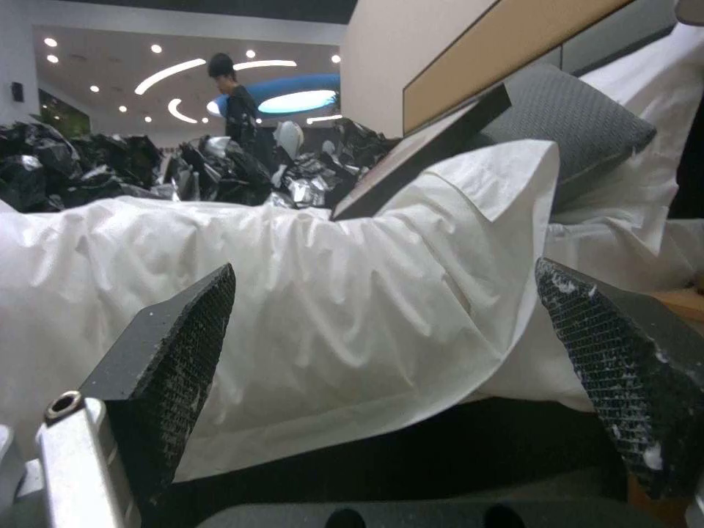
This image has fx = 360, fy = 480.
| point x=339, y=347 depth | 44.0cm |
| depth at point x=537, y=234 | 41.9cm |
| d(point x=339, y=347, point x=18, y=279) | 35.5cm |
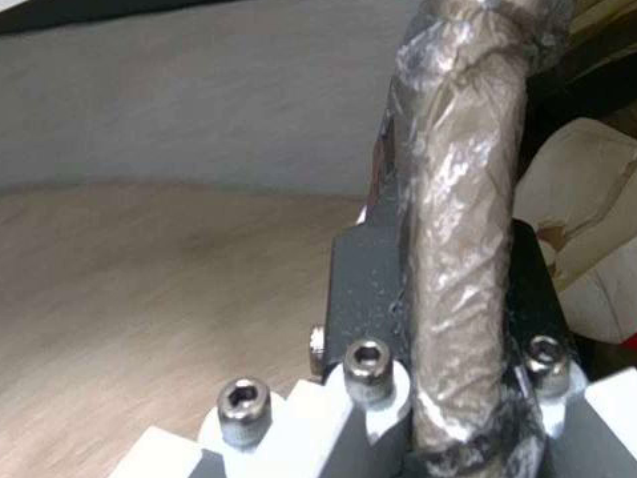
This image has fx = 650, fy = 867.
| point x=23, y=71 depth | 57.9cm |
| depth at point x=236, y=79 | 54.7cm |
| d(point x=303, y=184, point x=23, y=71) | 25.6cm |
